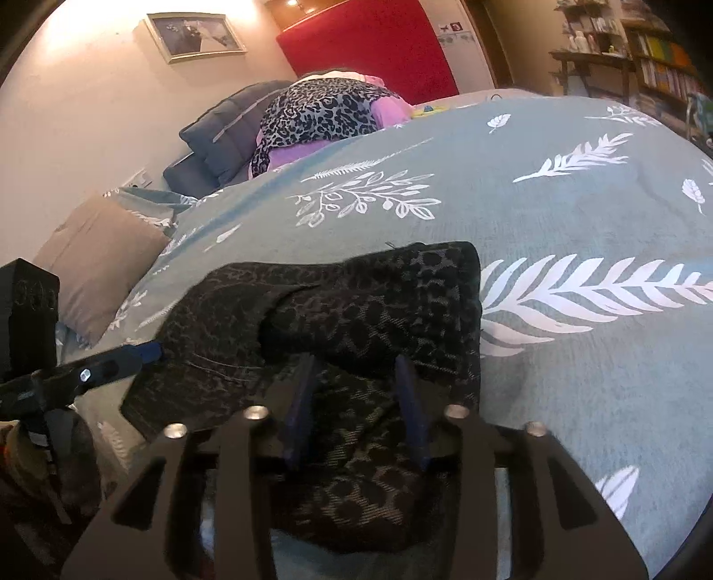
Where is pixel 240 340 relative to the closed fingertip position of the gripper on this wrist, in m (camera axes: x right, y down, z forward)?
(-0.076, -0.005, 0.040)

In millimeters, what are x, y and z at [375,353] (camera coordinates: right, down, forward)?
(11, 29, 130)

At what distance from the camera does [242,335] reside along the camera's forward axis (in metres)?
0.169

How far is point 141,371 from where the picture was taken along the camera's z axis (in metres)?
0.189

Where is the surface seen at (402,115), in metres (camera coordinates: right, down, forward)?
(0.191, -0.687, 0.898)

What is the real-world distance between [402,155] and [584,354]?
18.42 inches

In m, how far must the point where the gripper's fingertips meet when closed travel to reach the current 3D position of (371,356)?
0.010

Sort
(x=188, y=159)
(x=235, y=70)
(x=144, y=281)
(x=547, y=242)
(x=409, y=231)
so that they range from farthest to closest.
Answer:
(x=235, y=70)
(x=188, y=159)
(x=144, y=281)
(x=409, y=231)
(x=547, y=242)

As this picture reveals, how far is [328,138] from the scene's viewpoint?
36.80 inches

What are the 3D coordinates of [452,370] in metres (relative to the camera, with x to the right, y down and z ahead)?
(0.047, 0.037, 0.121)

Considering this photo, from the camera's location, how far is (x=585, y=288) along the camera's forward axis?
144 millimetres

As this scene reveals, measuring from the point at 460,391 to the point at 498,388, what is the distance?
0.029 metres

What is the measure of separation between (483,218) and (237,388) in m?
0.264

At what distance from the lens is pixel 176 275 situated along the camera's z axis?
19.61 inches

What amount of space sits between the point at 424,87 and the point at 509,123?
289.6 centimetres

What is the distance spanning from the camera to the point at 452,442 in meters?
0.067

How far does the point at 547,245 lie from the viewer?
189 millimetres

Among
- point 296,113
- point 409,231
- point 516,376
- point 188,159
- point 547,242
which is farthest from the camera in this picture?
point 188,159

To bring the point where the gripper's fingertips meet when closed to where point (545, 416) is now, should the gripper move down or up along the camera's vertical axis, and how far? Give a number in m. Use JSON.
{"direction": "down", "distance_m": 0.024}

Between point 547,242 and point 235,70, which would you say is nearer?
point 547,242

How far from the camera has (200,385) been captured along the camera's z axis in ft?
0.544

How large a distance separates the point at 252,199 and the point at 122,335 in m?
0.436

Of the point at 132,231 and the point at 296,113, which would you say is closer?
the point at 132,231

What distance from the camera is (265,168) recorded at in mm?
1071

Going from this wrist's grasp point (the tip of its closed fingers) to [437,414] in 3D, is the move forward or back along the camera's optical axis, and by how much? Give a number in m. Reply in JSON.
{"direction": "back", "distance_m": 0.050}

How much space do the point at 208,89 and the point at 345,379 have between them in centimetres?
227.4

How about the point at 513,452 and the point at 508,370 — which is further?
the point at 508,370
